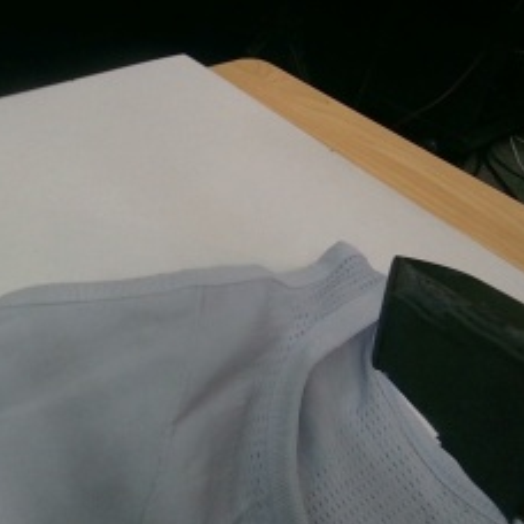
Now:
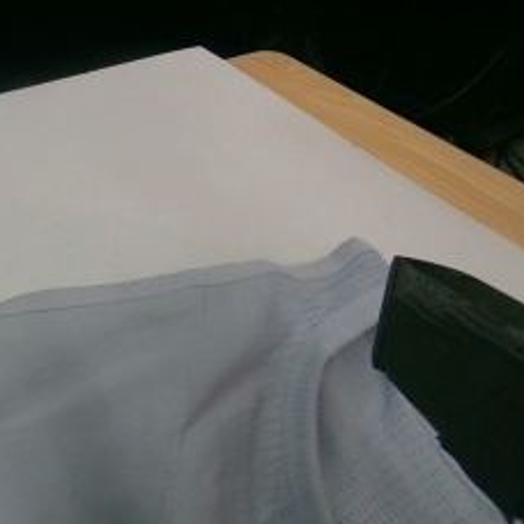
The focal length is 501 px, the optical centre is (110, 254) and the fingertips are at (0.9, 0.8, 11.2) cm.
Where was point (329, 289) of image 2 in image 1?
[316, 297]
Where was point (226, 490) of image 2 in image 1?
[211, 480]
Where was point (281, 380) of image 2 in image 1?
[269, 381]
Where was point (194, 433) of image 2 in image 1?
[185, 425]
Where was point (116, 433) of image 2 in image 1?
[111, 423]
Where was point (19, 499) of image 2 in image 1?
[22, 481]
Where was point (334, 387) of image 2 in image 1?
[317, 388]
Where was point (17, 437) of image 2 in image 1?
[21, 423]
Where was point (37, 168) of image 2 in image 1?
[30, 172]
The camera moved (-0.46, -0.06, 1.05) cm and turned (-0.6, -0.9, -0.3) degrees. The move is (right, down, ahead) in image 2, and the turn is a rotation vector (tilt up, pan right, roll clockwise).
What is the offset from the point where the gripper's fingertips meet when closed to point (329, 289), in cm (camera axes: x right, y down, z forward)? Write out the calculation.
Same point in image 1: (316, 297)
Lens distortion: small
With the camera's turn undone = (316, 297) rotated by (0.6, 0.9, 0.3) degrees = (325, 293)
Shift in x = 325 − 329 = -4 px, too small to triangulate
Estimated depth ≈ 22.7 cm
Right of the camera = (x − centre x) × depth / focal length = (329 − 110) × 22.7 / 501 = 9.9 cm
Down from the camera = (y − centre y) × depth / focal length = (289 − 254) × 22.7 / 501 = 1.6 cm
Offset = (right, down, depth) − fingertips = (9.9, 1.6, 22.7) − (0.9, 0.8, 11.2) = (9.0, 0.8, 11.5) cm
If I closed now, would that point be between the fingertips? no
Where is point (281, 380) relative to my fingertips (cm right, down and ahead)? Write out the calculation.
Same point in image 1: (269, 381)
Lens distortion: small
With the camera's turn undone = (269, 381) rotated by (0.6, 0.9, 0.3) degrees = (277, 377)
Shift in x = 277 − 281 = -4 px, too small to triangulate
Estimated depth ≈ 18.8 cm
Right of the camera = (x − centre x) × depth / focal length = (281 − 110) × 18.8 / 501 = 6.4 cm
Down from the camera = (y − centre y) × depth / focal length = (380 − 254) × 18.8 / 501 = 4.7 cm
Offset = (right, down, depth) − fingertips = (6.4, 4.7, 18.8) − (0.9, 0.8, 11.2) = (5.5, 3.9, 7.6) cm
If I closed now, would that point be between the fingertips? no
